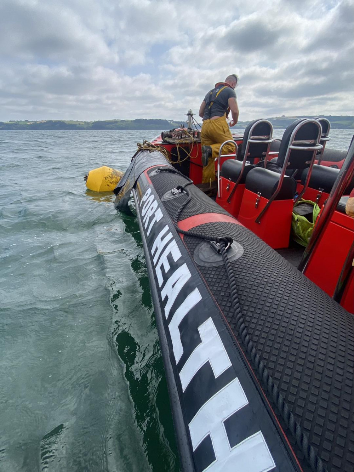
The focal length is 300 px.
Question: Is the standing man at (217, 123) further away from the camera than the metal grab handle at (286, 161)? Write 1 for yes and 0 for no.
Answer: 1

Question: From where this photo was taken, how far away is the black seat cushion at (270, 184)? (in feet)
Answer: approximately 8.7 feet

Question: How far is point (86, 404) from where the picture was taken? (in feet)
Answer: approximately 6.1 feet

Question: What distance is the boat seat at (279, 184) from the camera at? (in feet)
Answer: approximately 8.3 feet

